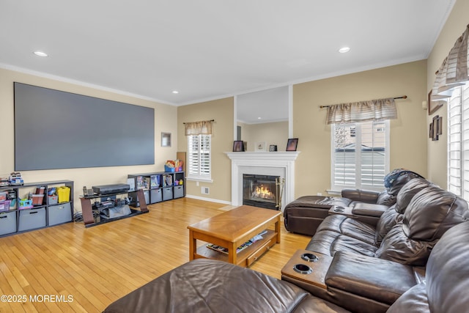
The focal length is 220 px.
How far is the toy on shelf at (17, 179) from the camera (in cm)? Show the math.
Edges: (8, 180), (23, 180)
True span: about 24.4 cm
Span in pixels = 23 - 8 = 15 px
Depth = focal length * true span / span in pixels = 220 * 24.4 / 15 = 357.9 cm
